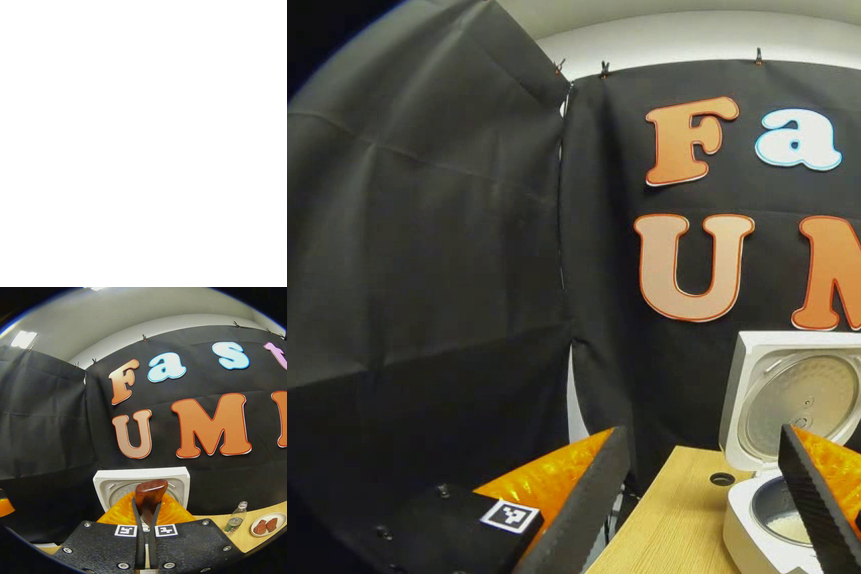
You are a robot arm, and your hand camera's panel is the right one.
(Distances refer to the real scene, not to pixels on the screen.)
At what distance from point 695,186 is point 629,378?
64.1cm

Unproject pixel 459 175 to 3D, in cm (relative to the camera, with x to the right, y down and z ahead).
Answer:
(-26.1, -25.1, 61.7)

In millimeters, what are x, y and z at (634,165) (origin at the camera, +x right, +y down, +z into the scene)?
(144, -384, 841)

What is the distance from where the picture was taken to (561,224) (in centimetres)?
95.1

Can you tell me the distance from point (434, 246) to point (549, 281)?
15.30 inches

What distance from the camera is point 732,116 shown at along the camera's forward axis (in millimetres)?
690

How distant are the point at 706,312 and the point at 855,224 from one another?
1.446 feet

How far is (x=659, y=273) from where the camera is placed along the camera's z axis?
0.801m

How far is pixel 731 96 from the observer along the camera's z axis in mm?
692

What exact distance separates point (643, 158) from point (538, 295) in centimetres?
50.6

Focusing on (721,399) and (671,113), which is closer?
(721,399)

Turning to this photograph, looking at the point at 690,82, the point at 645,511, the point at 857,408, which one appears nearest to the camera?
the point at 857,408

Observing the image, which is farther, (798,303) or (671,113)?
(671,113)

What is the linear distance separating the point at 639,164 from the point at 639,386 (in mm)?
719

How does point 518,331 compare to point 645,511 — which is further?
point 518,331

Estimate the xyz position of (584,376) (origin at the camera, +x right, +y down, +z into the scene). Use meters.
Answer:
(0.020, 0.300, 0.940)

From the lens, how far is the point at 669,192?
0.782 m

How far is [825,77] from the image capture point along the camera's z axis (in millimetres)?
533

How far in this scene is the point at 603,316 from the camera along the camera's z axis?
0.915 metres

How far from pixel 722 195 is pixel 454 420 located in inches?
32.18

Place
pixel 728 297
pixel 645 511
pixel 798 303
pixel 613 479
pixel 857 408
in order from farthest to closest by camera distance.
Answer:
pixel 728 297 → pixel 798 303 → pixel 645 511 → pixel 857 408 → pixel 613 479

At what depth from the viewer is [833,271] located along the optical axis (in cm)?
53.7

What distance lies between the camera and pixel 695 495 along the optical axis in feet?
1.614
